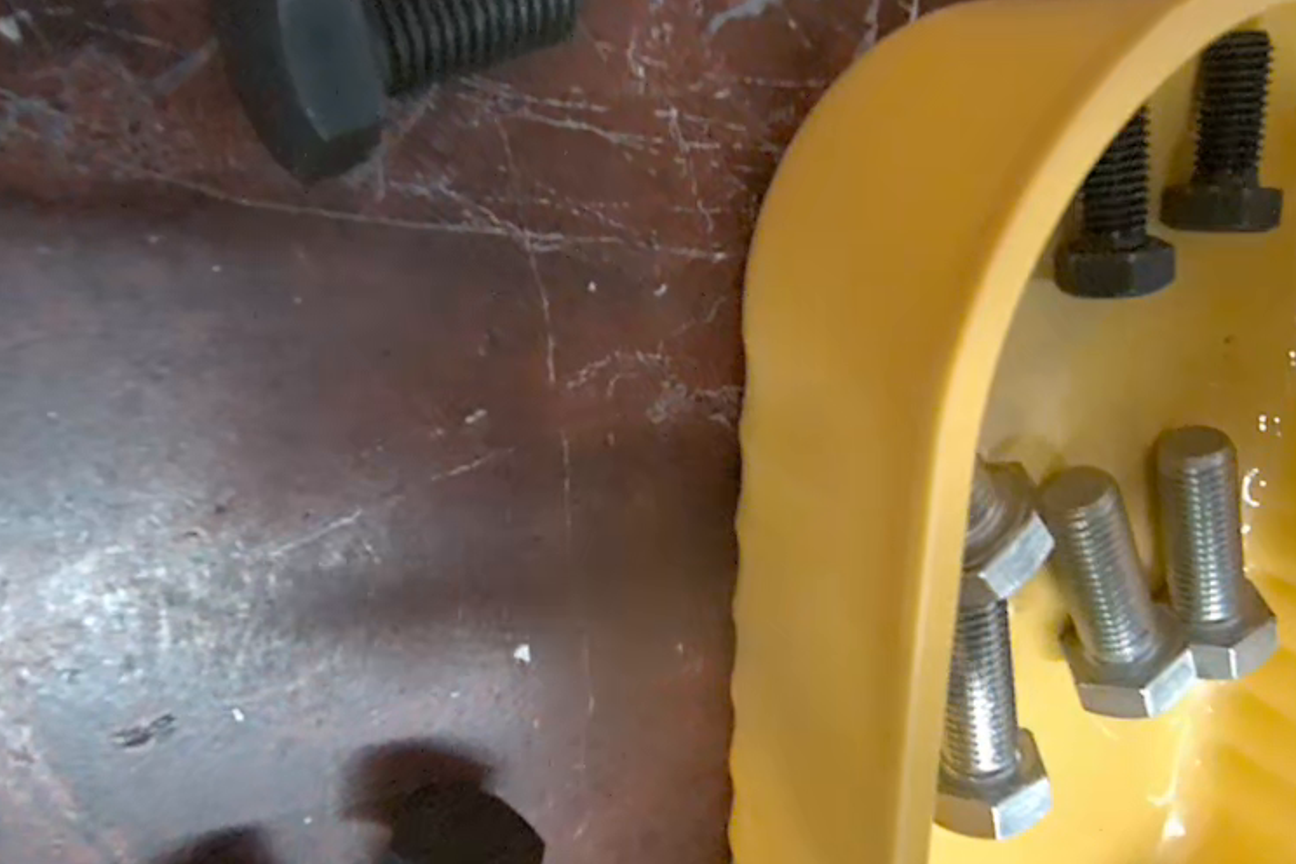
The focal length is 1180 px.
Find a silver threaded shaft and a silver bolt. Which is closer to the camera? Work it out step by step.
Silver threaded shaft: pixel (1082, 499), depth ≈ 22.5 cm
Silver bolt: pixel (1221, 607), depth ≈ 25.0 cm
Comparison: 22.5 < 25.0
Closer: silver threaded shaft
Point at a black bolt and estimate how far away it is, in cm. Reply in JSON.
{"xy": [465, 854], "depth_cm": 18.3}
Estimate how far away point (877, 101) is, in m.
0.156
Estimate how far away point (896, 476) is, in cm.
13.7
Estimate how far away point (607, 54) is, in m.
0.162
